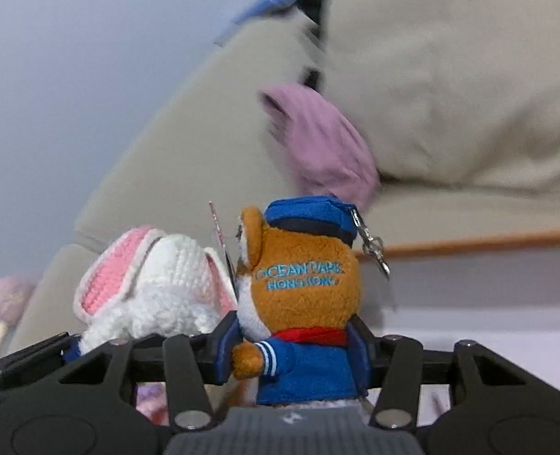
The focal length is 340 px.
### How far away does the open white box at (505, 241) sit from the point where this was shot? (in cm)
17.6 centimetres

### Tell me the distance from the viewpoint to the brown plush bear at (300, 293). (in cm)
12.3 centimetres

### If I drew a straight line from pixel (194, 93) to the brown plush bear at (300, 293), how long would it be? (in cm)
48.0 centimetres

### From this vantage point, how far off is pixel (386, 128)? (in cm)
38.8 centimetres

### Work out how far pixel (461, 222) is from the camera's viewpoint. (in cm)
33.4 centimetres

